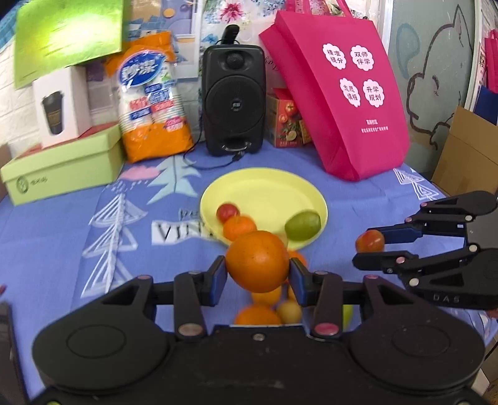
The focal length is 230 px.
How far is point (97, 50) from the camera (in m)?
0.277
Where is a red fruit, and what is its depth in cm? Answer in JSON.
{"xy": [227, 211], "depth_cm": 30.1}
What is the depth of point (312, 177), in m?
0.428
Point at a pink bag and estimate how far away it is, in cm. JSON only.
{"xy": [342, 93], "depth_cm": 41.6}
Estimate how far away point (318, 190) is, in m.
0.398
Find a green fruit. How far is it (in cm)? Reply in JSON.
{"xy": [302, 224], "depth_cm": 28.4}
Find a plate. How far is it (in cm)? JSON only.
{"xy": [268, 190], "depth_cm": 38.4}
